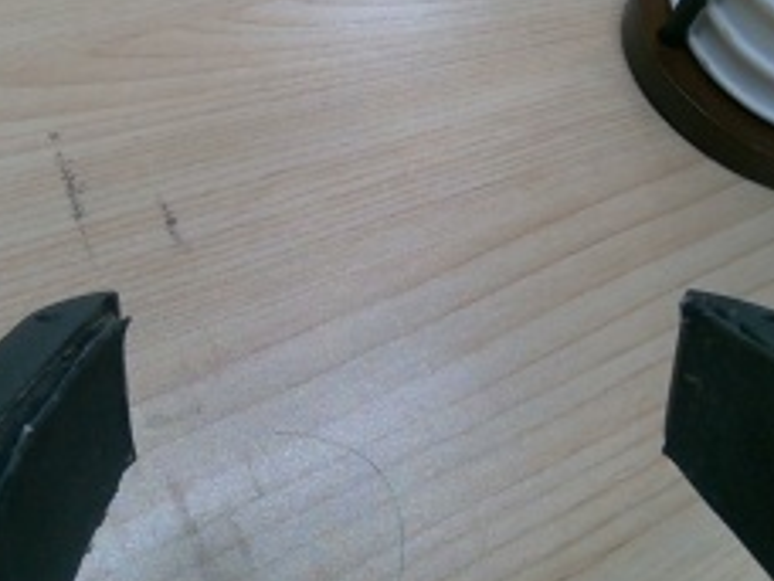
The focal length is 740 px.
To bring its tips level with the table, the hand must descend 5.7 cm.
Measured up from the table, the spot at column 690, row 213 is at 0.0 cm.
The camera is 16.0 cm above the table.
